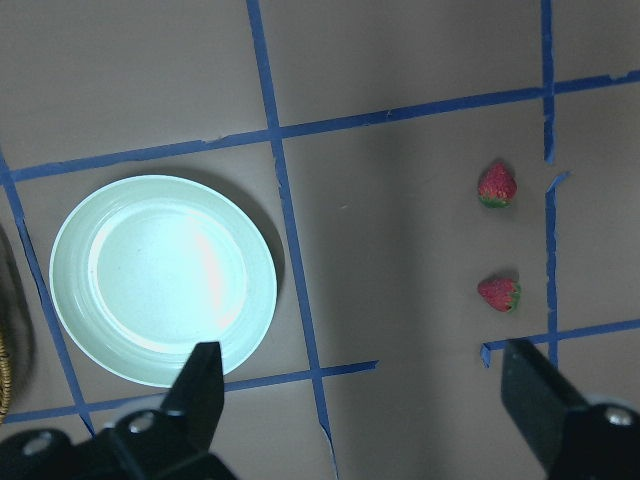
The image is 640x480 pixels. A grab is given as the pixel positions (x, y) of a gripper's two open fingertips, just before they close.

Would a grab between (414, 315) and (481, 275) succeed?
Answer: No

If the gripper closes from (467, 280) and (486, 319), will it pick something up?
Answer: No

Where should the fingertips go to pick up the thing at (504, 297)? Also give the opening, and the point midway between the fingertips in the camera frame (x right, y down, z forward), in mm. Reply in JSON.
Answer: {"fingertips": [[463, 307], [533, 272]], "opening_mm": 72, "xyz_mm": [159, 48, 438]}

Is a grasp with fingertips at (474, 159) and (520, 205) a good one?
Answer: Yes

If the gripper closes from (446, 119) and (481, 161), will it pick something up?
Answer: No

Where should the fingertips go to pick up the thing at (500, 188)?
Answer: [[475, 167], [512, 205]]

